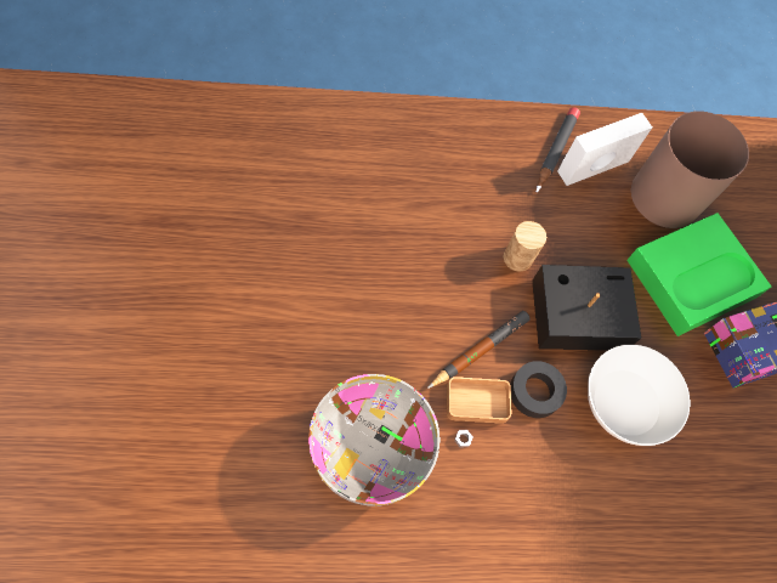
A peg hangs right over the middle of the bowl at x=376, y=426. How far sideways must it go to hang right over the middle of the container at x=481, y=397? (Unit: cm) 12.9 centimetres
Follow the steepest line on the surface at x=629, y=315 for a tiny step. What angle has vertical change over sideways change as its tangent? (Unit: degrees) 0 degrees
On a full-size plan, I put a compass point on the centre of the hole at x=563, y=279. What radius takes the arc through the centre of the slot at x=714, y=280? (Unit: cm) 18.4 centimetres
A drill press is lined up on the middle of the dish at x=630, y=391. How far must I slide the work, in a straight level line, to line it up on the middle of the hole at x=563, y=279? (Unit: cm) 14.7 centimetres
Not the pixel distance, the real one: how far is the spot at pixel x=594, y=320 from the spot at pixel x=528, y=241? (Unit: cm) 11.3 centimetres
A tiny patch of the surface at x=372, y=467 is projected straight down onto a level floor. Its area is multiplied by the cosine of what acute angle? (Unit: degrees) 0 degrees
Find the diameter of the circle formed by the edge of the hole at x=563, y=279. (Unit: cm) 1.3 centimetres
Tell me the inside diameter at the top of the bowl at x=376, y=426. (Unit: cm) 12.3 centimetres
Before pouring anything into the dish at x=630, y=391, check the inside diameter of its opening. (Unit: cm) 10.8 centimetres
